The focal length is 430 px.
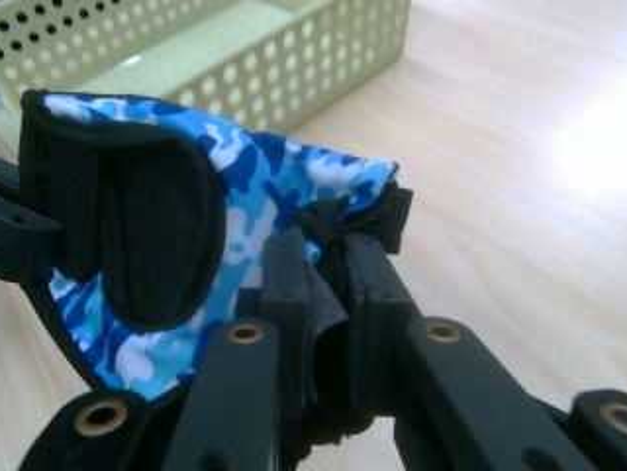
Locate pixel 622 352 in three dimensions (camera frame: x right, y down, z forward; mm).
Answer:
(138, 53, 203)

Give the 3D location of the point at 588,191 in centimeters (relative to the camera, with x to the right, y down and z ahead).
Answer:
(15.7, -2.5, 25.8)

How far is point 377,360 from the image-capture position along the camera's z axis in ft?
0.246

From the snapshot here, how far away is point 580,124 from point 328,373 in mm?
284

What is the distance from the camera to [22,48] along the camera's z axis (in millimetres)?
320

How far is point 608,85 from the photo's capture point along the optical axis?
0.310m

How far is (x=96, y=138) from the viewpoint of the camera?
0.092 m

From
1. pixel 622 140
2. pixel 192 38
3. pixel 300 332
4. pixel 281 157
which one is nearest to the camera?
pixel 300 332

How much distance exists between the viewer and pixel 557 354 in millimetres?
204

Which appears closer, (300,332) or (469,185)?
(300,332)

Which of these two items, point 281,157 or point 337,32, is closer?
point 281,157

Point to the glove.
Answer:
[255, 197]

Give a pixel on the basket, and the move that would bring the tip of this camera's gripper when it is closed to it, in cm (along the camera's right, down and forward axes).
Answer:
[187,50], offset (-11.7, -17.9, 27.3)

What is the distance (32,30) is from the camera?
31.9 cm

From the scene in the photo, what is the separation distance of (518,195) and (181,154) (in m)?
0.225

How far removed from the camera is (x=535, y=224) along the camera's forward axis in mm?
247

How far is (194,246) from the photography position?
92 millimetres

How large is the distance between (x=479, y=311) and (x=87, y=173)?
0.191m

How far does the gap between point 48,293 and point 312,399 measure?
3.73 inches
